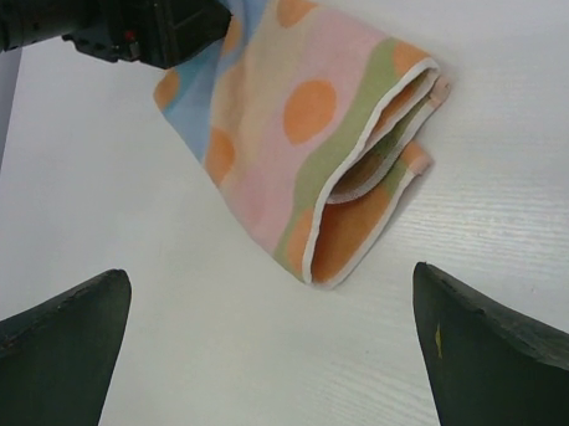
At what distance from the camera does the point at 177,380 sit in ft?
1.307

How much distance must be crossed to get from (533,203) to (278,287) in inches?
6.75

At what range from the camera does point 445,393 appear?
4.65 inches

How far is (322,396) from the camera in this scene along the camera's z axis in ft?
0.998

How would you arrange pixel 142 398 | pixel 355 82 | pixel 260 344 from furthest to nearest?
1. pixel 142 398
2. pixel 260 344
3. pixel 355 82

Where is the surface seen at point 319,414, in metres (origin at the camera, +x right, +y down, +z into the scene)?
(0.022, 0.125, 0.304)

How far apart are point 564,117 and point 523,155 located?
0.025m

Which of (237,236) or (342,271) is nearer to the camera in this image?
(342,271)

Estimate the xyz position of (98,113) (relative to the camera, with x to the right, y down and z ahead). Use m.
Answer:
(-0.211, -0.113, 0.558)

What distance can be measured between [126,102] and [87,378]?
449 millimetres

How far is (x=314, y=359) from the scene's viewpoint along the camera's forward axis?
12.28 inches

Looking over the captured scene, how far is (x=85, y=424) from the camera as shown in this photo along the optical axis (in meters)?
0.115

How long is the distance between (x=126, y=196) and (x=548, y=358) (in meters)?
0.463

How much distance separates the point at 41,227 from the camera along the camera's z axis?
61.1 cm

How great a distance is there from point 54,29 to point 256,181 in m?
0.154

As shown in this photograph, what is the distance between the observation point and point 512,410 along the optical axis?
0.272ft

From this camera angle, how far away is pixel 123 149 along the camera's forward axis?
510 mm

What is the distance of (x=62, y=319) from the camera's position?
10.5 centimetres

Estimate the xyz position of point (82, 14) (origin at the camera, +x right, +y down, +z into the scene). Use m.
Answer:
(-0.121, -0.120, 0.294)

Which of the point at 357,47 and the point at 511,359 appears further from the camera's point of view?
the point at 357,47

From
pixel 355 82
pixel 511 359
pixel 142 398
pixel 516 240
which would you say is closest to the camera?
pixel 511 359

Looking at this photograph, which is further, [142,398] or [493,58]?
[142,398]

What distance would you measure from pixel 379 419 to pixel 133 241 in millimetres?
292
